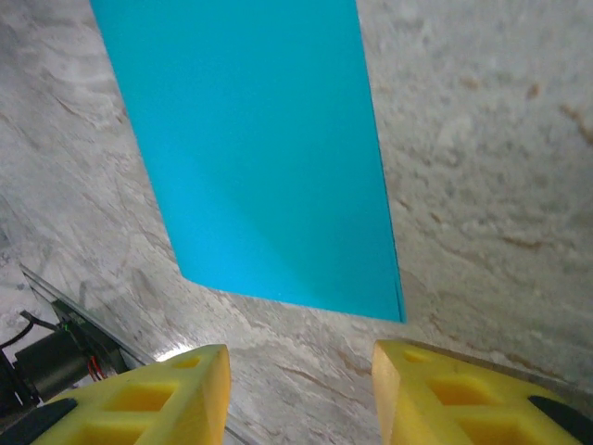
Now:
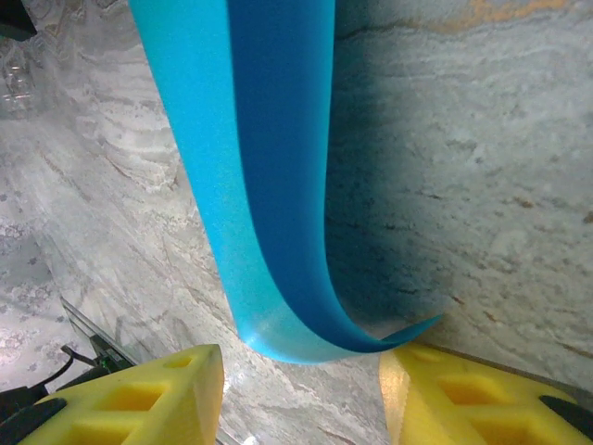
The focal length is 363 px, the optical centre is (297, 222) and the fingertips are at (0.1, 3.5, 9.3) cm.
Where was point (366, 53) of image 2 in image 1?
out of view
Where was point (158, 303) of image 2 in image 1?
[116, 255]
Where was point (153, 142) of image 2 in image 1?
[98, 68]
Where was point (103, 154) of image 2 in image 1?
[48, 91]
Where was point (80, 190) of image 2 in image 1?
[28, 137]
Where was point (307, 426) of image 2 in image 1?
[264, 365]
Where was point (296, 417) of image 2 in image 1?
[253, 357]
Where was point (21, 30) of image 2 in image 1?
out of view
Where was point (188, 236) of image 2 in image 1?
[141, 174]
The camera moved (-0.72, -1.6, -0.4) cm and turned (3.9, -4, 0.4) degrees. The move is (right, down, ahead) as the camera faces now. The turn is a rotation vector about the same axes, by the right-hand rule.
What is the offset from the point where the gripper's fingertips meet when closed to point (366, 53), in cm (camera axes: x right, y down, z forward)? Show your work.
Match in image 1: out of view, so can't triangulate
Depth by eye ≈ 7.4 cm
Right of the camera = (x − centre x) × depth ÷ focal length = (366 − 297) × 7.4 ÷ 363 = 1.4 cm
Down from the camera = (y − centre y) × depth ÷ focal length = (53 − 222) × 7.4 ÷ 363 = -3.4 cm
Offset = (right, down, depth) − fingertips = (1.4, -3.4, 7.4) − (0.1, 3.5, 9.3) = (1.3, -6.9, -1.9) cm
Between the fingers? no
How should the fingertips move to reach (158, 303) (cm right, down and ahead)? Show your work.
Match in image 1: (116, 255)
Lens distortion: small
With the camera's turn undone = (116, 255) rotated by (-3.9, 4, -0.4) degrees = (146, 280)
Parallax in y = 280 − 303 = -23 px
Pixels from centre = 280 − 222 = 58 px
Depth = (focal length × move down − pixels from centre × move ahead) ÷ parallax = (363 × (-1.6) − 58 × (-0.4)) ÷ (-23) = (-580.8 − (-23.2)) ÷ (-23) = -557.6 ÷ (-23) = 24.2 cm
Right of the camera = (x − centre x) × depth ÷ focal length = (158 − 297) × 24.2 ÷ 363 = -9.3 cm
Down from the camera = (y − centre y) × depth ÷ focal length = (303 − 222) × 24.2 ÷ 363 = 5.4 cm
Offset = (right, down, depth) − fingertips = (-9.3, 5.4, 24.2) − (0.1, 3.5, 9.3) = (-9.4, 1.9, 14.9) cm
Between the fingers? no
